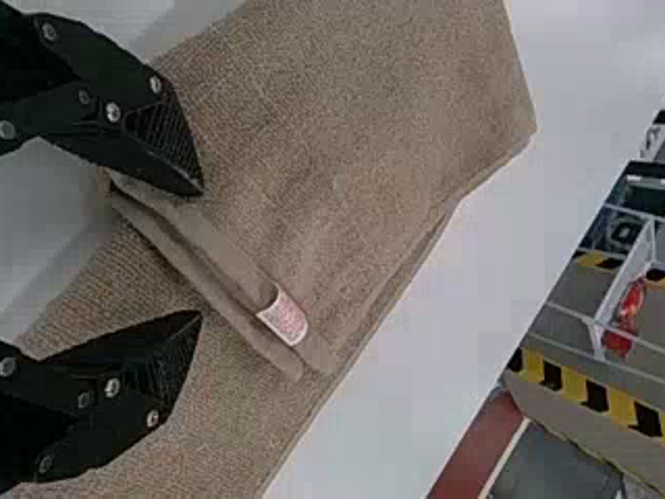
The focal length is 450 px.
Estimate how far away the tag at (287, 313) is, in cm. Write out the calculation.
Real span ~ 1.8 cm
Edges: (272, 332), (296, 304)
Span in the image = sqrt((296 - 272)**2 + (332 - 304)**2) = 37 px
Distance = focal length * real span / span in the image = 450 * 1.8 / 37 = 21.9 cm
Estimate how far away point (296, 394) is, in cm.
25.8
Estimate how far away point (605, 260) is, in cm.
216.7
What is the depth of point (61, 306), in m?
0.173
